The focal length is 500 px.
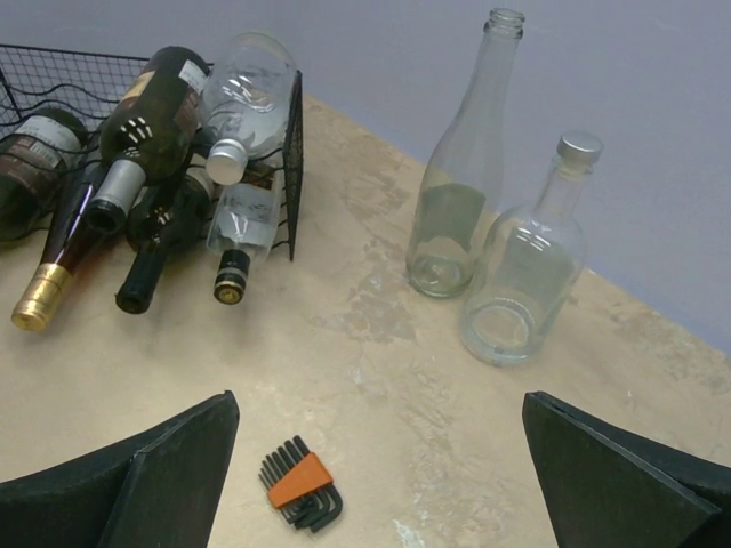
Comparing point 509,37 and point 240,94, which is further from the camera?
point 240,94

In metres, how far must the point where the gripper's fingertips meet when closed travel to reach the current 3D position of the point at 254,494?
0.307

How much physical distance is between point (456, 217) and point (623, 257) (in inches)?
10.17

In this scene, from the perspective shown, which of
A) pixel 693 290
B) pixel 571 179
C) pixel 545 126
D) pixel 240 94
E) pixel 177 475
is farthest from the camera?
pixel 545 126

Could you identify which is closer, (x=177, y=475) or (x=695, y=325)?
(x=177, y=475)

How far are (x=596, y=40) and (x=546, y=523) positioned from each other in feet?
1.625

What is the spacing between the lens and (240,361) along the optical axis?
493mm

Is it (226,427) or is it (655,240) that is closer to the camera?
(226,427)

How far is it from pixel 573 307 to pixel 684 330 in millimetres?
136

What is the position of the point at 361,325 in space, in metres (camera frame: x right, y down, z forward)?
(-0.004, 0.056, 0.539)

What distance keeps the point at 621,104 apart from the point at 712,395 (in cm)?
33.3

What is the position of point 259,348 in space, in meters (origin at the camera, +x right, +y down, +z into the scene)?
(-0.106, 0.076, 0.506)

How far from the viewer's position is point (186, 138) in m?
0.504

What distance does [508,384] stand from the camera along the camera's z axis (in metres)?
0.499

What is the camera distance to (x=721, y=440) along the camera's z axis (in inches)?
18.49

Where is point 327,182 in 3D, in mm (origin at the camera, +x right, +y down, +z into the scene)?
(-55, -133, 726)

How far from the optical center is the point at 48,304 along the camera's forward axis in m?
0.472

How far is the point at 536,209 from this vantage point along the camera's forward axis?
42.4cm

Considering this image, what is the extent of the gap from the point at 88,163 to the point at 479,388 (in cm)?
49.5

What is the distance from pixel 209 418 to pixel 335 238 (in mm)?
523

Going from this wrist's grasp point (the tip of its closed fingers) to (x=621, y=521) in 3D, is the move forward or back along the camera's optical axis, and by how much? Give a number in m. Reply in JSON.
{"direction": "back", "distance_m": 0.061}

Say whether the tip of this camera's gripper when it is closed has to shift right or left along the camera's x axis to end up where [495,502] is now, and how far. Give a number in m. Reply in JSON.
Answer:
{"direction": "right", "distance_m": 0.105}

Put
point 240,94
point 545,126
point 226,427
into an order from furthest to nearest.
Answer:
point 545,126 → point 240,94 → point 226,427

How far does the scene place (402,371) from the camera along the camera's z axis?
0.500 meters

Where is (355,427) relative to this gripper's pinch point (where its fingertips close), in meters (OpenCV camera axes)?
(-0.013, 0.102, 0.306)

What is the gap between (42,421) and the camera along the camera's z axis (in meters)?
0.433

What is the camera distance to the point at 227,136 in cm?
46.8
